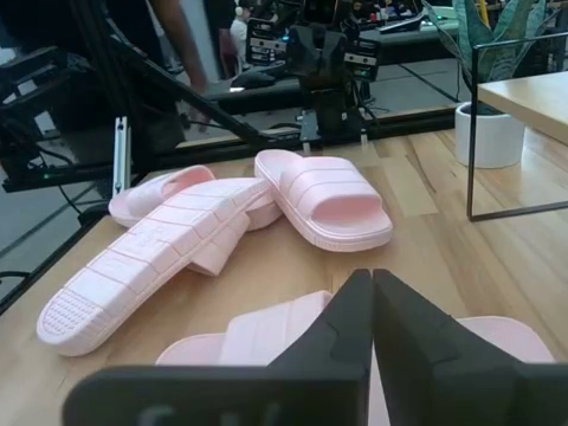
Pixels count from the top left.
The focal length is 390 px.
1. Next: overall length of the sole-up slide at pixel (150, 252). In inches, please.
9.1in
